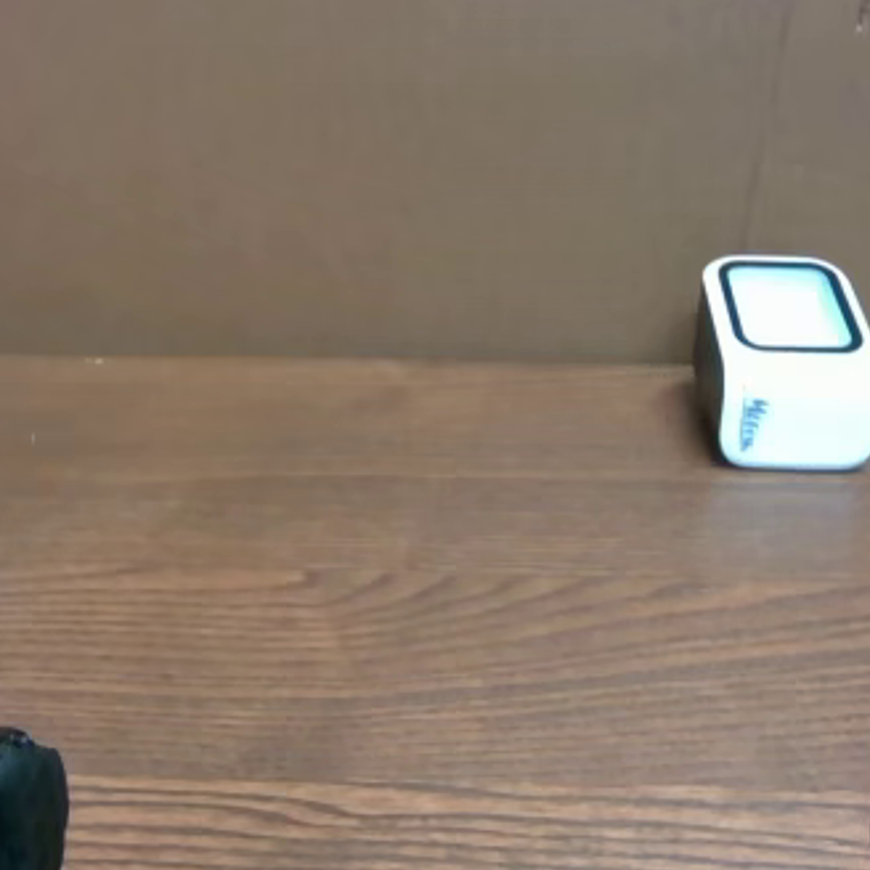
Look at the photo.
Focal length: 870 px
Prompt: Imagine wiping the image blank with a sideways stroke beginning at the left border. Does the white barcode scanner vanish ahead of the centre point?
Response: no

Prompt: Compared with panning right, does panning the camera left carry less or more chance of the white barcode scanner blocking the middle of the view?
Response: less

